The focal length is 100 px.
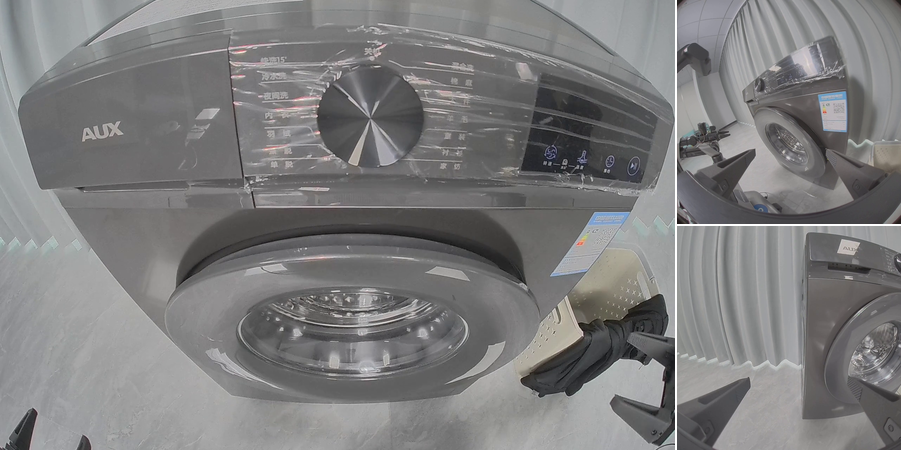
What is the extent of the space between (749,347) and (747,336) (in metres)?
0.11

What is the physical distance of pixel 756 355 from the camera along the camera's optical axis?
0.97 meters

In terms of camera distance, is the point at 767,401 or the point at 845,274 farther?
the point at 767,401

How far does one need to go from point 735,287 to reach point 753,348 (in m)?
0.54

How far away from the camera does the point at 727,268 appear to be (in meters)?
0.65

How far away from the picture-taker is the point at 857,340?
0.851 feet

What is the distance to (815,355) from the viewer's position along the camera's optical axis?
319mm

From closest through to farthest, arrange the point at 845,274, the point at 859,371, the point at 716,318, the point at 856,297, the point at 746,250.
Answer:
the point at 845,274, the point at 856,297, the point at 859,371, the point at 746,250, the point at 716,318

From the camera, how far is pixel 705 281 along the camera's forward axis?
0.68 metres

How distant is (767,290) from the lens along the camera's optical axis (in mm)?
697

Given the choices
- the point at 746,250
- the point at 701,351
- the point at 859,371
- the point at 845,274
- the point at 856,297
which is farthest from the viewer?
the point at 701,351

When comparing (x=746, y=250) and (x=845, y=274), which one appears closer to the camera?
(x=845, y=274)

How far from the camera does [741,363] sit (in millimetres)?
1018

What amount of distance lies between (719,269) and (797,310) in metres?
0.70

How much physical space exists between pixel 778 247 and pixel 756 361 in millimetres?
992

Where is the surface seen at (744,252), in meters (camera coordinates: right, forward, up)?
(-0.346, 0.593, 0.624)

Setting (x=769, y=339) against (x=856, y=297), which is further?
(x=769, y=339)

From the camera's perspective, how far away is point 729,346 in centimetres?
89.8

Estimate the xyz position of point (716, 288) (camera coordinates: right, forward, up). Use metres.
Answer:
(-0.581, 0.677, 0.377)

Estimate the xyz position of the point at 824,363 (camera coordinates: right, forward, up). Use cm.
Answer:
(11.5, 32.6, -8.3)

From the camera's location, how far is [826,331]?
28.1cm

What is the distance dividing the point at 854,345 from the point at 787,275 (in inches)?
25.48

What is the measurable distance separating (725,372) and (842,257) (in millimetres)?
1152
